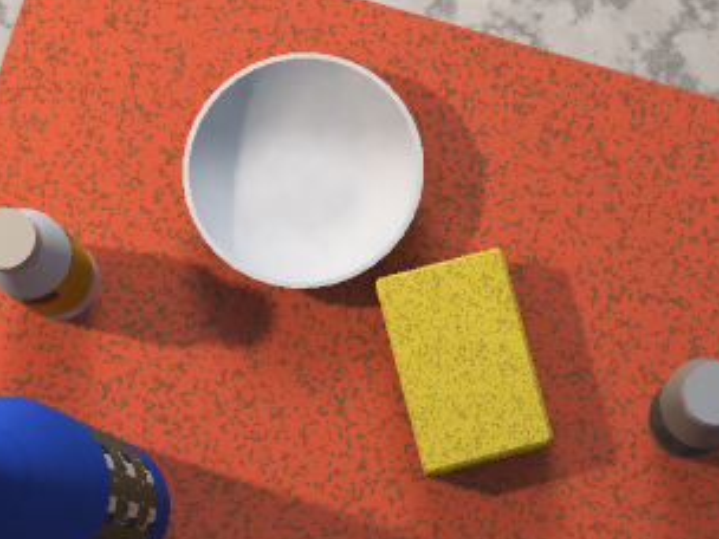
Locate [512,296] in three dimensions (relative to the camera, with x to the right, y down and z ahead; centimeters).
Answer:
(7.9, 1.4, 89.0)

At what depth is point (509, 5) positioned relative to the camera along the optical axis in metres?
1.631

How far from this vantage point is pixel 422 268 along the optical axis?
2.942ft

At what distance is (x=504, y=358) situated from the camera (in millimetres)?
883

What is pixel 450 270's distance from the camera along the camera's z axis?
894mm

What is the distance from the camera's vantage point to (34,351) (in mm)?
934

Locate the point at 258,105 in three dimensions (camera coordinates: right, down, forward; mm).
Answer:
(-54, -89, 939)

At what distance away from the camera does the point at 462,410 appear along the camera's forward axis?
0.880 metres

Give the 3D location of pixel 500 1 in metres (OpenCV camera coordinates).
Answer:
(0.133, -0.253, 1.632)

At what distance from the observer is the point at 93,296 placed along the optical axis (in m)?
0.935

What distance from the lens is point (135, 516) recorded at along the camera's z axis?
826 mm

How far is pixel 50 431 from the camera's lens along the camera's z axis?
72.0cm
